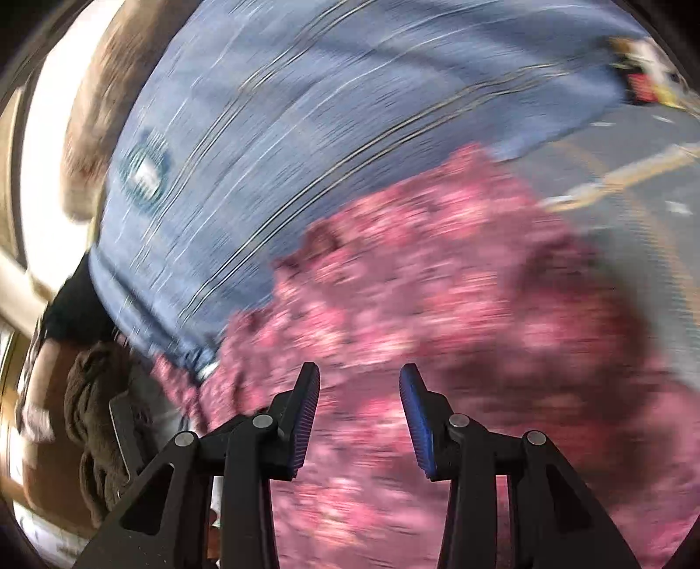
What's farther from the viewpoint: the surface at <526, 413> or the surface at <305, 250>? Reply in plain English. I'd go with the surface at <305, 250>.
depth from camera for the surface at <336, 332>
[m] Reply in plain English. I'd estimate 0.246 metres.
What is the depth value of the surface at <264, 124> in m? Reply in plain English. It's roughly 0.247 metres from the lens.
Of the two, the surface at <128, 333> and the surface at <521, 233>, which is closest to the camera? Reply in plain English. Looks like the surface at <521, 233>.
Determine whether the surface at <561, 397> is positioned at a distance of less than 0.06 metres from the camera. no
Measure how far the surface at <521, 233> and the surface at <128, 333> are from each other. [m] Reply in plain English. Just about 0.823 metres.
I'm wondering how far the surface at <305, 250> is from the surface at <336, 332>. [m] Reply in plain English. They're about 0.127 metres apart.
